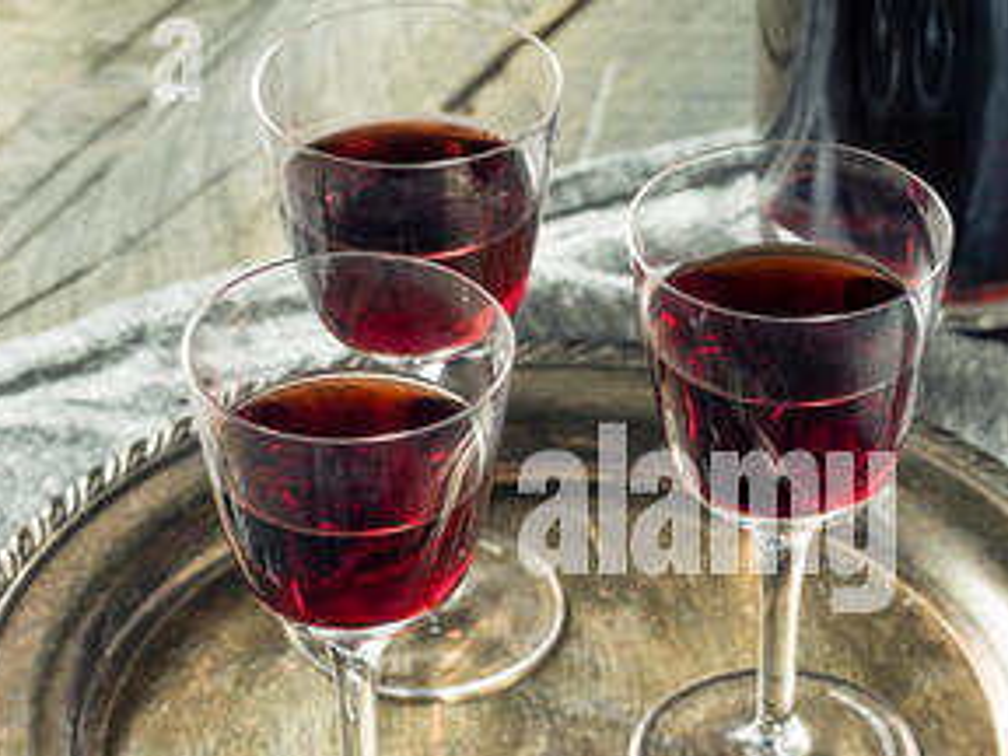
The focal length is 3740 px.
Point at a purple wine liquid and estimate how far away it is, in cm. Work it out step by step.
Position in the image: (355, 498)
Opposite edges: (229, 481), (477, 516)
Apparent size = √((477 - 229)² + (516 - 481)²) = 250 px
Real size ≈ 4.8 cm
Depth = focal length × real size / apparent size = 3740 × 4.8 / 250 = 71.8 cm
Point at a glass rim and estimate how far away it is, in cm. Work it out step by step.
Position in the image: (355, 439)
Opposite edges: (180, 344), (512, 351)
Apparent size = √((512 - 180)² + (351 - 344)²) = 332 px
Real size ≈ 6.7 cm
Depth = focal length × real size / apparent size = 3740 × 6.7 / 332 = 75.5 cm
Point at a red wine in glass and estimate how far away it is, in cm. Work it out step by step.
Position in the image: (785, 376)
Opposite edges: (754, 246), (813, 516)
Apparent size = √((813 - 754)² + (516 - 246)²) = 276 px
Real size ≈ 5.5 cm
Depth = focal length × real size / apparent size = 3740 × 5.5 / 276 = 74.5 cm
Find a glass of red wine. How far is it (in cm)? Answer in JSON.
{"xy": [351, 575], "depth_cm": 71.6}
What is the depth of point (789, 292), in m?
0.768
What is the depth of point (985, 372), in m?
0.939
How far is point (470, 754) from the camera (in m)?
0.819
